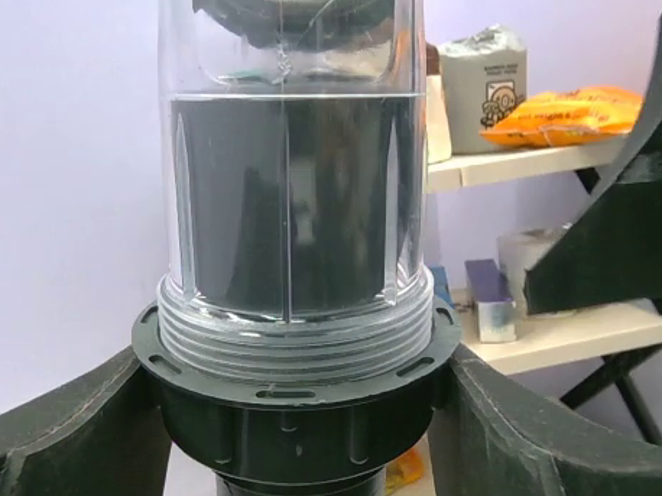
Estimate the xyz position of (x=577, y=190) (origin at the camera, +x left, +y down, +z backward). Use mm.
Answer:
(-348, -81, -802)

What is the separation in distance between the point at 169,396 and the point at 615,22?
0.845m

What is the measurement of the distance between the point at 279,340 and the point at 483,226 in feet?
2.914

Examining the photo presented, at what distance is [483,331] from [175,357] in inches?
22.09

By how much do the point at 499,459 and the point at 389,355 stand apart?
2.6cm

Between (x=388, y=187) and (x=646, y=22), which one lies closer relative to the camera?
(x=388, y=187)

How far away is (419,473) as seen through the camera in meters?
0.725

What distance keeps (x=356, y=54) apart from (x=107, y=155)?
2.106ft

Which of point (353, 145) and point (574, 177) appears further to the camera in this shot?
point (574, 177)

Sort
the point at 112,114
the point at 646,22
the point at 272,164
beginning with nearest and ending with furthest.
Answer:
the point at 272,164 < the point at 112,114 < the point at 646,22

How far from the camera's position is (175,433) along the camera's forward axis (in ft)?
0.350

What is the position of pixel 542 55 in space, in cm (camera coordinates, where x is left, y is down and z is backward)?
(-31.1, -28.2, -84.1)

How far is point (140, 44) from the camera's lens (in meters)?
0.679

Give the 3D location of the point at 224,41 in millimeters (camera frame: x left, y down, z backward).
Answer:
(17, -32, -89)

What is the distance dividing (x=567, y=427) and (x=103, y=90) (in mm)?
683

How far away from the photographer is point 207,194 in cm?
9.3

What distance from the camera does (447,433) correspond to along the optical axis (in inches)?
4.55

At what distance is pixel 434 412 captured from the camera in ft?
0.411

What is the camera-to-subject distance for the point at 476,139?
652mm

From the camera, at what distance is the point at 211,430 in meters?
0.098

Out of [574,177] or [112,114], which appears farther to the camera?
[574,177]

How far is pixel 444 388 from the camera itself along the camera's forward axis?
116 mm

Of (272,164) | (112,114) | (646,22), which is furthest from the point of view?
(646,22)
